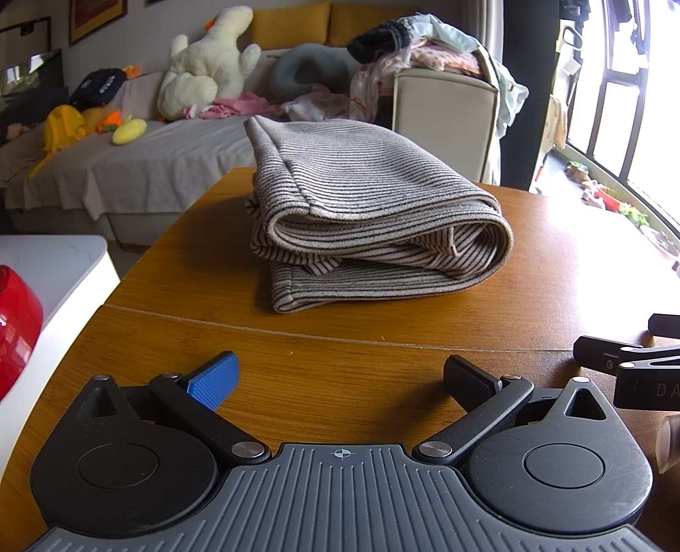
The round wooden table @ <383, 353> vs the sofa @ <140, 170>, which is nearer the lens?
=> The round wooden table is closer.
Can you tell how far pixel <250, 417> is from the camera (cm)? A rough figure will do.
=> Maybe 13 centimetres.
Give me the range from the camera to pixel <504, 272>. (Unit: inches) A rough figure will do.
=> That's 9 inches.
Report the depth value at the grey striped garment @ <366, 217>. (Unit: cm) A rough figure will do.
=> About 16 centimetres from the camera.
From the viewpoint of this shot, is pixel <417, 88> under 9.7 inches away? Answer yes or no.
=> No.
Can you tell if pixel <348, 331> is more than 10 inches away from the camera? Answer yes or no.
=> No.
